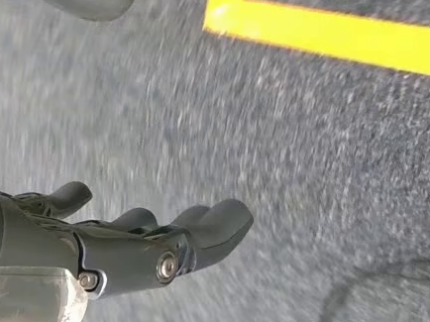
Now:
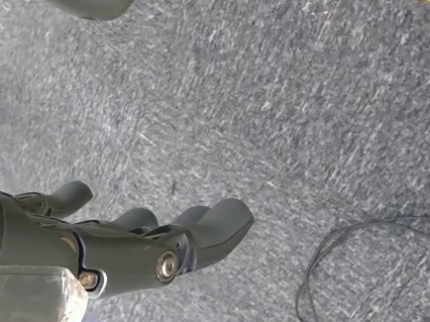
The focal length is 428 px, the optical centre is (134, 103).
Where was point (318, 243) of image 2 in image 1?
[320, 308]
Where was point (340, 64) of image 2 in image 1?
[300, 129]
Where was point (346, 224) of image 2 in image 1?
[341, 283]
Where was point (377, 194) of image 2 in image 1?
[364, 247]
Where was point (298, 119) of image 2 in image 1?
[274, 185]
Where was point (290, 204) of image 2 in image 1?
[284, 272]
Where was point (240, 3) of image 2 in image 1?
[200, 86]
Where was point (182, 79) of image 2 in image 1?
[159, 164]
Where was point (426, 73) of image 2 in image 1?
[377, 125]
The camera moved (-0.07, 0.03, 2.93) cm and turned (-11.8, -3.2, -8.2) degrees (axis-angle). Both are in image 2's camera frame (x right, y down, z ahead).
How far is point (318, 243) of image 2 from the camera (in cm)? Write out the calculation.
Match in image 1: (320, 308)
Lens distortion: small
With the camera's turn undone = (320, 308) rotated by (11.8, 3.2, 8.2) degrees = (309, 236)
Shift in x = 309 - 318 = -9 px, too small to triangulate
Depth by eye ≈ 65.1 cm
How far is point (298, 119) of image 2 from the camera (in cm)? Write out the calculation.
Match in image 1: (274, 185)
Lens distortion: small
With the camera's turn undone = (274, 185) rotated by (11.8, 3.2, 8.2) degrees = (291, 118)
Shift in x = 291 - 298 = -7 px, too small to triangulate
Depth by eye ≈ 63.1 cm
